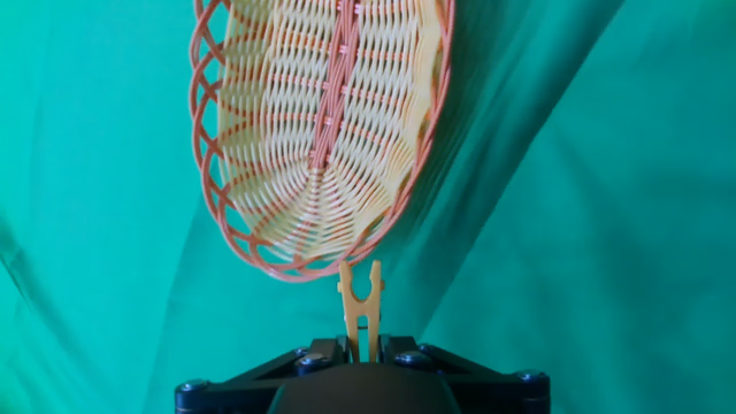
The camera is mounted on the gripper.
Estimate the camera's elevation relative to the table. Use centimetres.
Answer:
It's 25.8 centimetres up.
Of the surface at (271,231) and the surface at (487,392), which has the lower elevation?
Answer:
It's the surface at (271,231).
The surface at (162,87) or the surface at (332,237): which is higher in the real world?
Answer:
The surface at (332,237) is higher.
